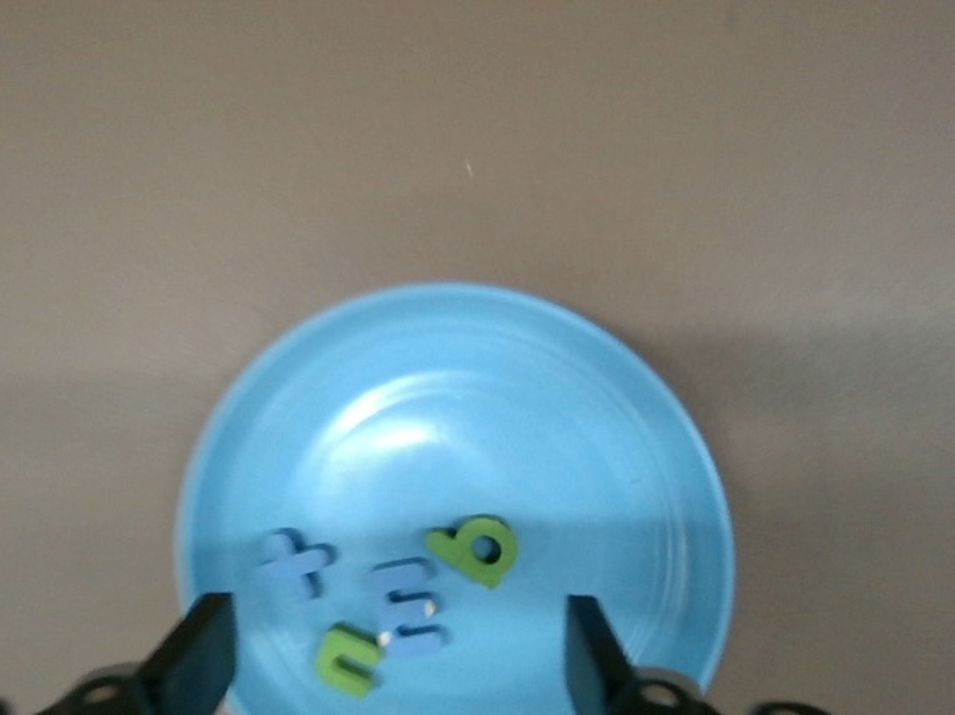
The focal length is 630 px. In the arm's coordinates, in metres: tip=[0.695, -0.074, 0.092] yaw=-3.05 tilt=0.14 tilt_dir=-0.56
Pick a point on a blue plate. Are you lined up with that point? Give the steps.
Blue plate: at (597, 424)
Where the gripper would land: (435, 559)
Offset right in the image: about 0.062 m
Offset up in the image: about 0.051 m
Image right, in the arm's axes = (cos(yaw), sin(yaw)) = (cos(-3.05), sin(-3.05)) = (-0.996, -0.091)
Image up, in the arm's axes = (-sin(yaw), cos(yaw)) = (0.091, -0.996)
Move = offset right * image right + offset up * image up = 0.062 * (-0.996, -0.091) + 0.051 * (0.091, -0.996) = (-0.057, -0.056) m
Goal = tip + move = (0.695, -0.074) + (-0.057, -0.056) = (0.638, -0.130) m
Length of the move = sqrt((-0.057)^2 + (-0.056)^2) = 0.080 m
Lined up (within 0.02 m)? 0.080 >= 0.02, so no
